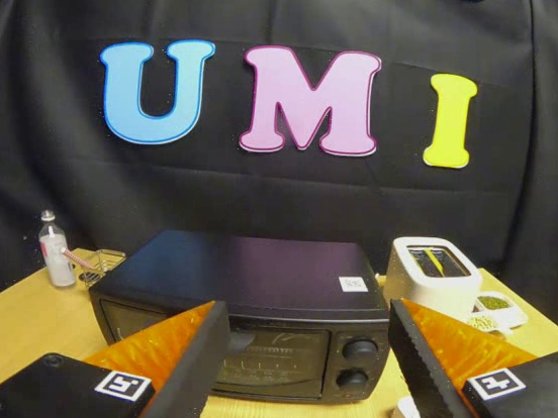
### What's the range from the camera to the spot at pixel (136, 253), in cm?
Roughly 42.4 cm.

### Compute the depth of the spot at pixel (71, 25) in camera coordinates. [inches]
Estimated at 27.1 in.

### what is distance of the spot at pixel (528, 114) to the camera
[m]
0.824 m or so.

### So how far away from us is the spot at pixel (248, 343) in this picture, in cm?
Roughly 30.6 cm from the viewpoint.

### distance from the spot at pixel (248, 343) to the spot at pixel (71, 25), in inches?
Best guess: 40.6 in.

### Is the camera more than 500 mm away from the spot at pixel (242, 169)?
Yes

